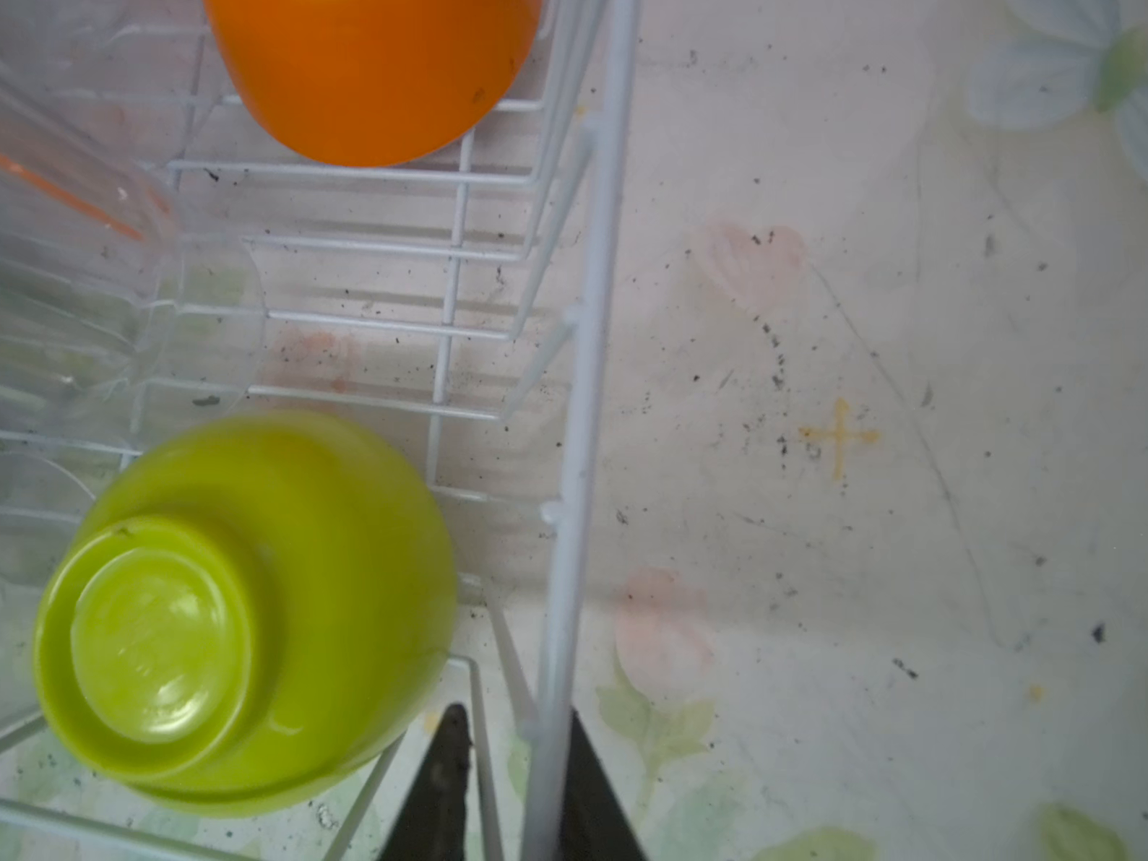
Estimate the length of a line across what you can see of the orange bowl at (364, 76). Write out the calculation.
True size ~ 9.2 cm
Edge pixels: (232, 80), (513, 80)
Size in pixels = 513 - 232 = 281 px
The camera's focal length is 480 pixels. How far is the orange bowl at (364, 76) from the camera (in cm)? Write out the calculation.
Distance from the camera = focal length * true size / size in pixels = 480 * 9.2 / 281 = 15.7 cm
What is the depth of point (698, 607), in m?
0.170
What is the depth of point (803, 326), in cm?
17.4
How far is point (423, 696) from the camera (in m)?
0.138
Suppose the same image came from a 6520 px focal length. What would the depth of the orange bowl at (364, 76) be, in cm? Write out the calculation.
Distance from the camera = focal length * true size / size in pixels = 6520 * 9.2 / 281 = 213.5 cm
